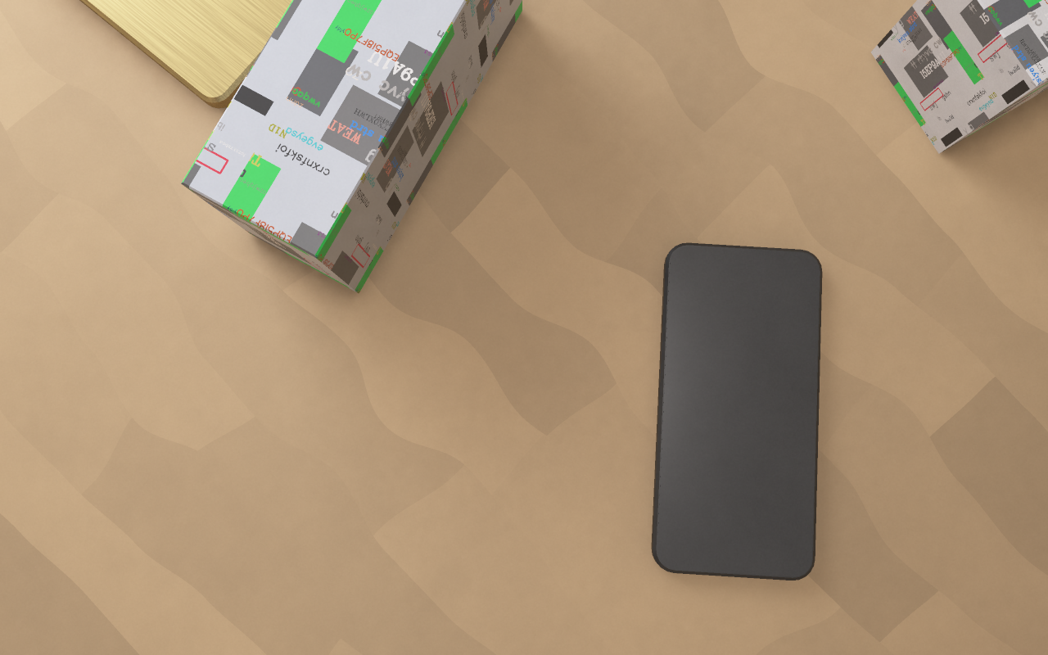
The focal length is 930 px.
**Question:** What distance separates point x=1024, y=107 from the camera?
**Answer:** 18.7 inches.

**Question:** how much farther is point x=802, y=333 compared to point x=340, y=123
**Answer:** 3.0 inches.

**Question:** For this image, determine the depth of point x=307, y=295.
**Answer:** 18.3 inches.

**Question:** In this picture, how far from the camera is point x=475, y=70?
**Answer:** 17.8 inches.

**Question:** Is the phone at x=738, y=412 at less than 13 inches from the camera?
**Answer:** No.

